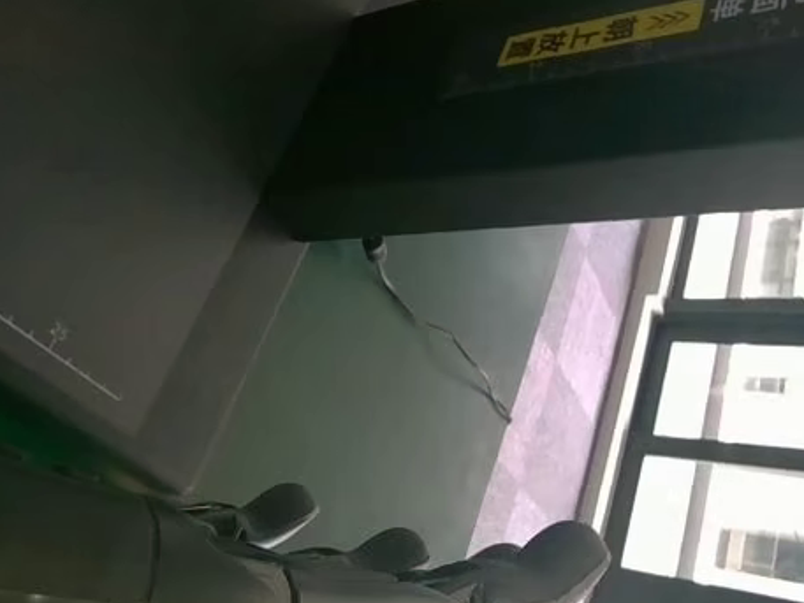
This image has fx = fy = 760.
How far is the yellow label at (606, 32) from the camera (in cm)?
31.4
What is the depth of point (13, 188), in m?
0.27
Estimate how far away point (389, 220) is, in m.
0.35
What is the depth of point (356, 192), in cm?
34.3
